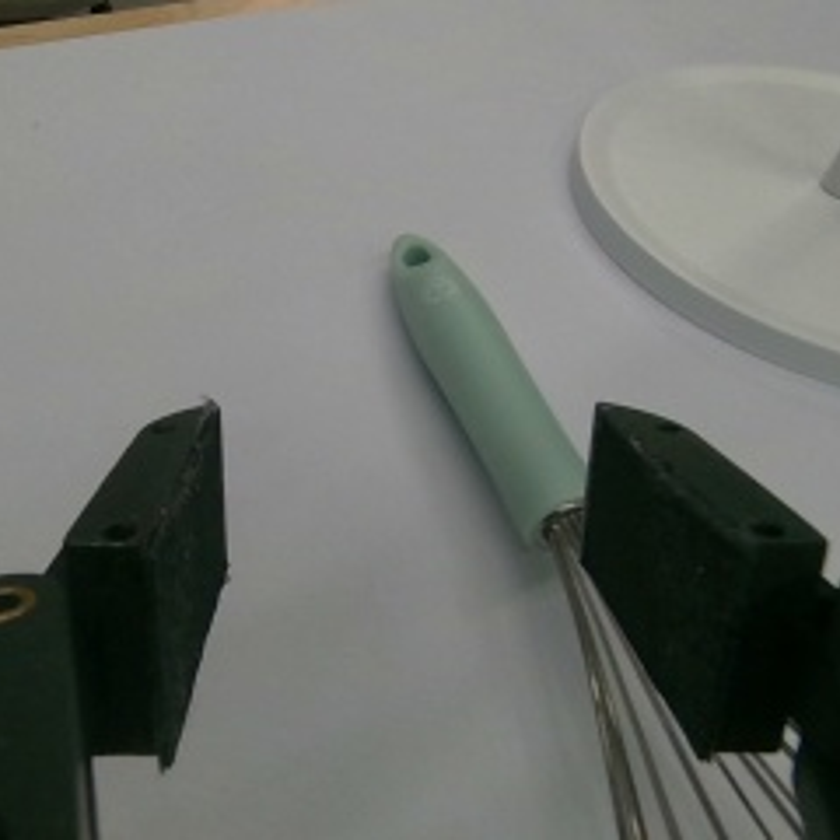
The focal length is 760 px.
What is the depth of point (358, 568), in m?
0.191
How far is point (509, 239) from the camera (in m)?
0.283
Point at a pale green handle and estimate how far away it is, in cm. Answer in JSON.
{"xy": [526, 453], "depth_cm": 18.5}
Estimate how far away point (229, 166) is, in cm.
30.6
